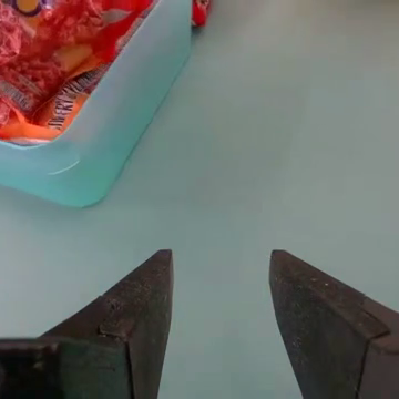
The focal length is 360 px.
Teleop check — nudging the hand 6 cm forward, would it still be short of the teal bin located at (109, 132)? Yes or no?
yes
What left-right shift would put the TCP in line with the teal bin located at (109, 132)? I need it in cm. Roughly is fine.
5 cm to the left, more or less.
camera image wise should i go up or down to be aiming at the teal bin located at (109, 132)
Needs to go up.
